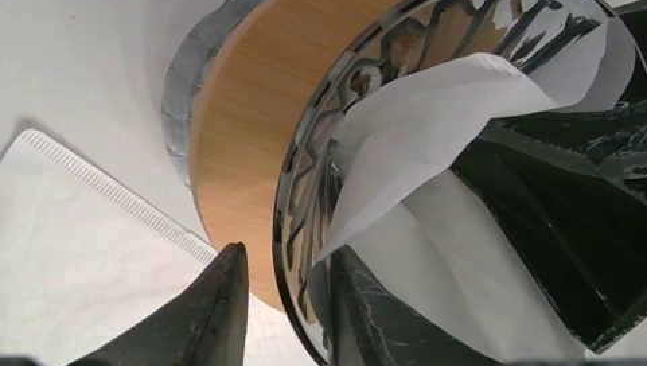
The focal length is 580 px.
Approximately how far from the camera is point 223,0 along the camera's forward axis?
0.26 metres

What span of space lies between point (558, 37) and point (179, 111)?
168mm

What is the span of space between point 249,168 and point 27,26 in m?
0.13

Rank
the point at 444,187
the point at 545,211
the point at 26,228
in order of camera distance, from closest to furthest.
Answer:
the point at 545,211
the point at 444,187
the point at 26,228

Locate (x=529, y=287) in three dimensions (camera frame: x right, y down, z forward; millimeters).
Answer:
(58, 29, 165)

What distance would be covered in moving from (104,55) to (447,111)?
0.562 ft

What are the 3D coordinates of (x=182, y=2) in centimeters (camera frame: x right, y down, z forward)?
(-6.3, -8.1, 25.5)

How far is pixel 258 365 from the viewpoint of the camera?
315mm

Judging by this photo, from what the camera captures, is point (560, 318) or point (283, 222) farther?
point (560, 318)

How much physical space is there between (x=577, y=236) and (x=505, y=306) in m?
0.03

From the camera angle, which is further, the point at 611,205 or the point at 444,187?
the point at 444,187

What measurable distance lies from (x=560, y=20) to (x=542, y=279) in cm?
7.0

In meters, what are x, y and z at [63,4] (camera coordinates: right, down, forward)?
(-0.109, -0.075, 0.236)

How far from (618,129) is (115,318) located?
0.24 metres

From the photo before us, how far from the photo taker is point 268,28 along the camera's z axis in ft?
0.54

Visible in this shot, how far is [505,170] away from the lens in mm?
159

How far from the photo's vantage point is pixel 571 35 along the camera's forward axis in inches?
6.36

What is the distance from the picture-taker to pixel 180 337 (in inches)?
3.34

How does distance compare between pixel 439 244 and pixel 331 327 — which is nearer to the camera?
pixel 331 327

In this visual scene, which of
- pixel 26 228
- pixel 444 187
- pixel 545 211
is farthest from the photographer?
pixel 26 228

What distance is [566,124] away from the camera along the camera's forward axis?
0.13m

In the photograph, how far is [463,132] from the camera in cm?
13.2

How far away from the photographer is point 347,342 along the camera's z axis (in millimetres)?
97
